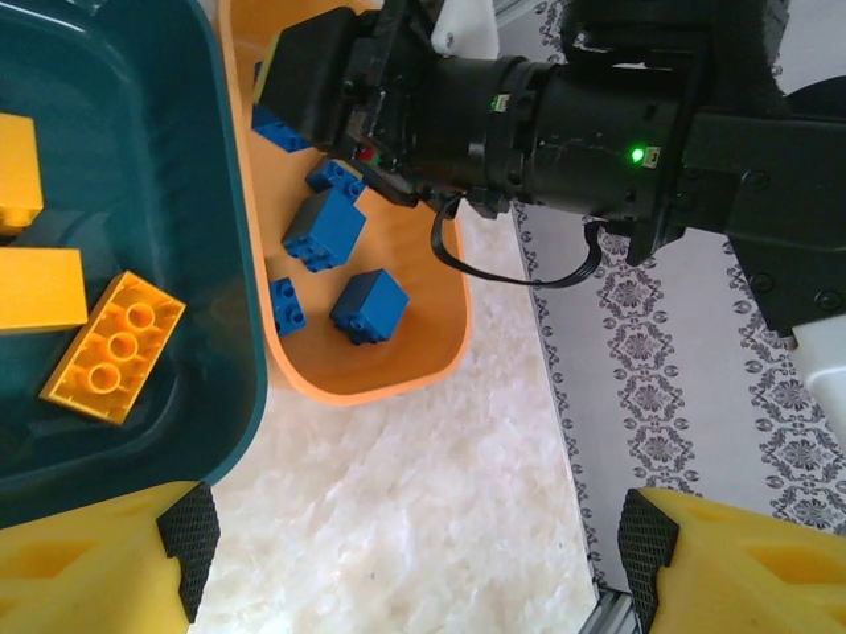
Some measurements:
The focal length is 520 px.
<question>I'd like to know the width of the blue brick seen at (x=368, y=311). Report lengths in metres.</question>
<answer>0.043 metres</answer>
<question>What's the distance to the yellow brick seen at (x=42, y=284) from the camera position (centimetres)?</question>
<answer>20.7 centimetres</answer>
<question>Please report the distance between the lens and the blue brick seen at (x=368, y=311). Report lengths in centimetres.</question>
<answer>33.6 centimetres</answer>
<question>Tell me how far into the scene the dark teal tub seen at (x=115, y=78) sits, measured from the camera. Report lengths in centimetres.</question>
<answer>26.5 centimetres</answer>
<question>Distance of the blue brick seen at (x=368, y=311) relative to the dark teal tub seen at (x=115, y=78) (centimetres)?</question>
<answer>18.6 centimetres</answer>
